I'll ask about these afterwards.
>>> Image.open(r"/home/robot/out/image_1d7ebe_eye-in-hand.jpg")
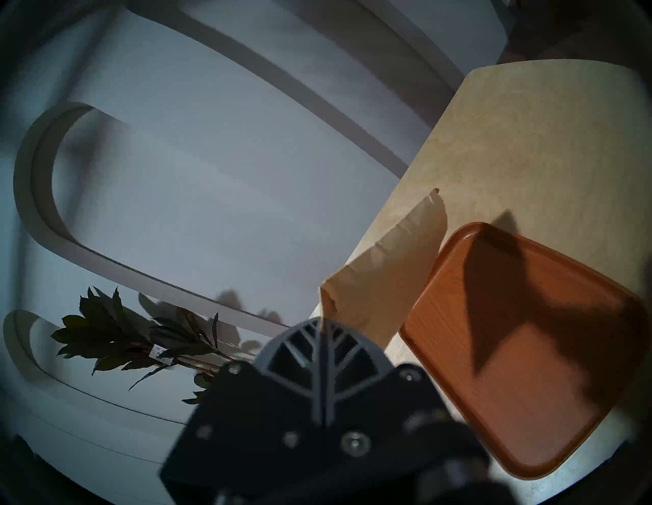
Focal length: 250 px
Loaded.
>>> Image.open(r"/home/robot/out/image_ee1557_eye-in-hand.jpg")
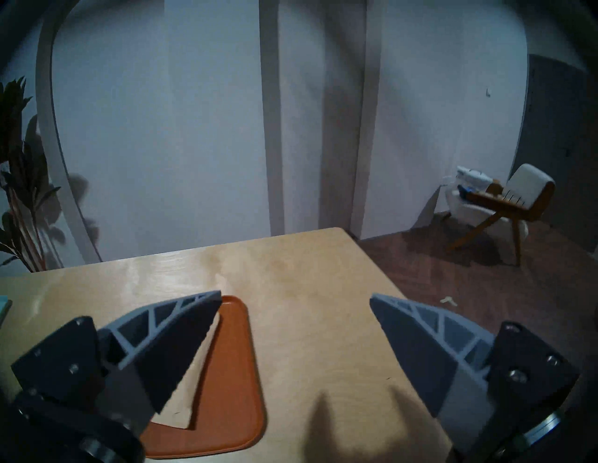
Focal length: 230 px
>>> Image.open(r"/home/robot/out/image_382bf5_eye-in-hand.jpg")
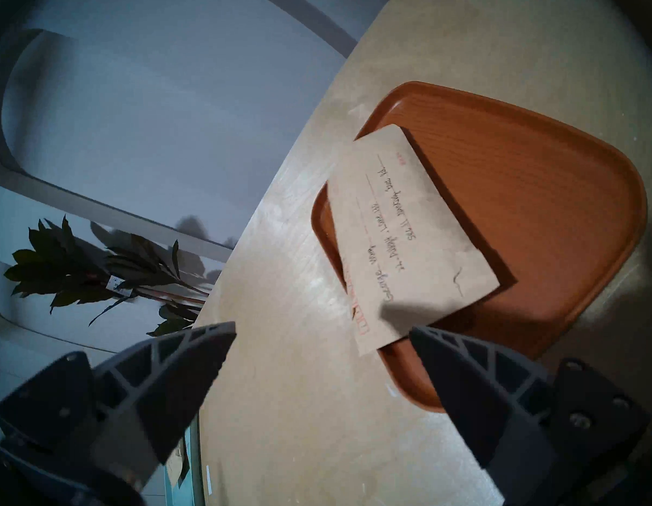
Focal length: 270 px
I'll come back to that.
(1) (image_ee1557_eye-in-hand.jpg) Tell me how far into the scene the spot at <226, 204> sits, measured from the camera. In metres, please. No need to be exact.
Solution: around 1.5 m
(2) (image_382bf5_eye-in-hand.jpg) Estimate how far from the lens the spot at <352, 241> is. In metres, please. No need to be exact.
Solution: around 0.2 m
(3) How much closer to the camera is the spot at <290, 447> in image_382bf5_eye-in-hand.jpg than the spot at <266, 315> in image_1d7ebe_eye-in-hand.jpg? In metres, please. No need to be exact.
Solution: 1.6 m
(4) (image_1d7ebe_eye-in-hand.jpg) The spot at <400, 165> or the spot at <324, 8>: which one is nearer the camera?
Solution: the spot at <324, 8>
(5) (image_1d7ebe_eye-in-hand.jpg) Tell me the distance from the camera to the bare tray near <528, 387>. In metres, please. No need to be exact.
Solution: around 0.2 m
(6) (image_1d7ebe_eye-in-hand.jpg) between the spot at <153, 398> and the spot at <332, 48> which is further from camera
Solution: the spot at <153, 398>
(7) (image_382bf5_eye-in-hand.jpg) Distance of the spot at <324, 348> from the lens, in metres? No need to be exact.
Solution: around 0.2 m
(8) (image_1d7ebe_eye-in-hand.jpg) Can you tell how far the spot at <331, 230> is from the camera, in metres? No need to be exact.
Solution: around 1.5 m
